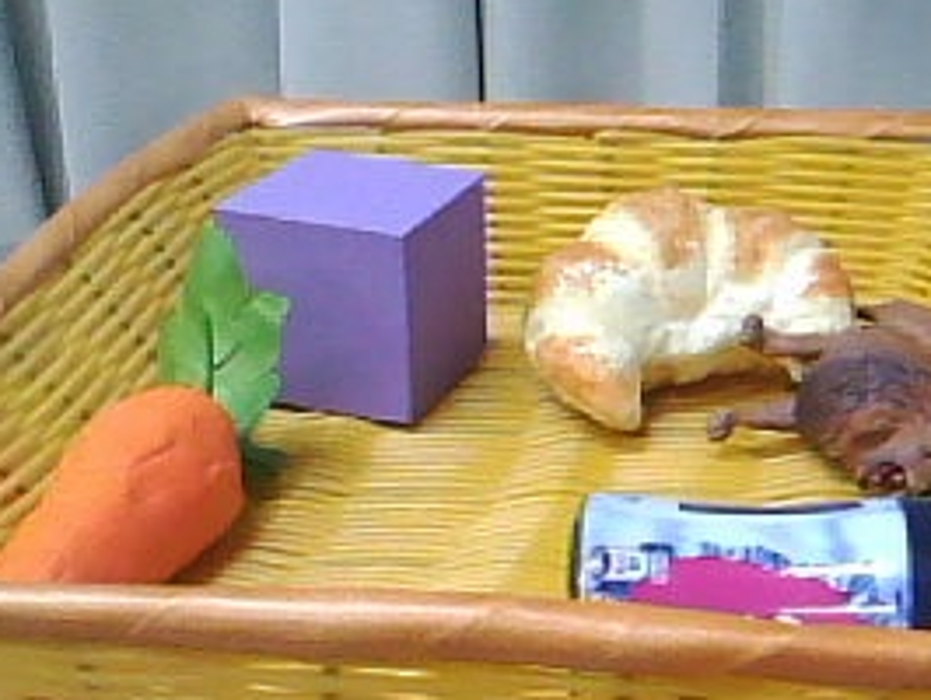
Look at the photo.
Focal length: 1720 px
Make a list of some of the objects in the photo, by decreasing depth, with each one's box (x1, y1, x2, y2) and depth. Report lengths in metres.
- croissant: [525, 189, 854, 430]; 0.504 m
- purple cube: [217, 150, 486, 424]; 0.481 m

